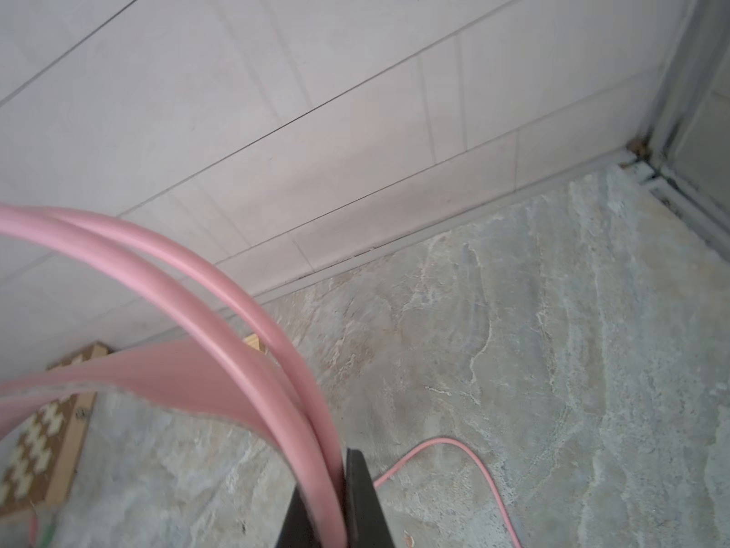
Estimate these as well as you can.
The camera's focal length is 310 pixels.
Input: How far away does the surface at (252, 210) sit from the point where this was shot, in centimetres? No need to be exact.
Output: 40 cm.
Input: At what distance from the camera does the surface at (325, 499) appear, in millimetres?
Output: 58 mm.
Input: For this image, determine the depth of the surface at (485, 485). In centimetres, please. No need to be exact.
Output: 27 cm.
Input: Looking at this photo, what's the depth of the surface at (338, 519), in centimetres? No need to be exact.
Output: 6 cm.
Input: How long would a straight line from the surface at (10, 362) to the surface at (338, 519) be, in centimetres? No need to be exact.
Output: 82 cm.
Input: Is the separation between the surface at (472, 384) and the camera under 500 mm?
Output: Yes.
